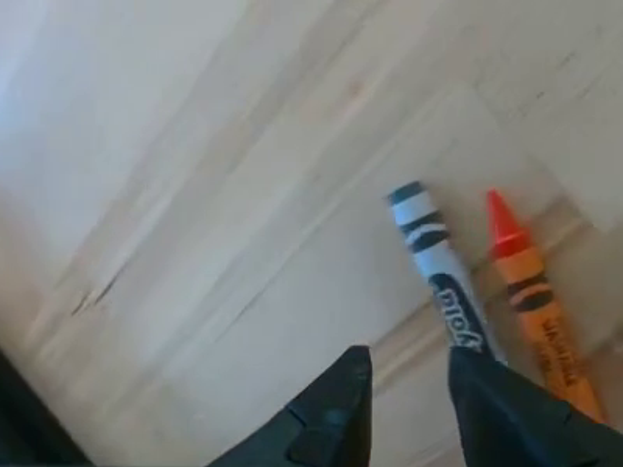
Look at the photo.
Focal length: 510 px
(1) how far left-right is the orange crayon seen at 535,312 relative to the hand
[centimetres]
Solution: 2.3 right
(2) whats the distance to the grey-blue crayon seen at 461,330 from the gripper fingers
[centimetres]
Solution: 1.3
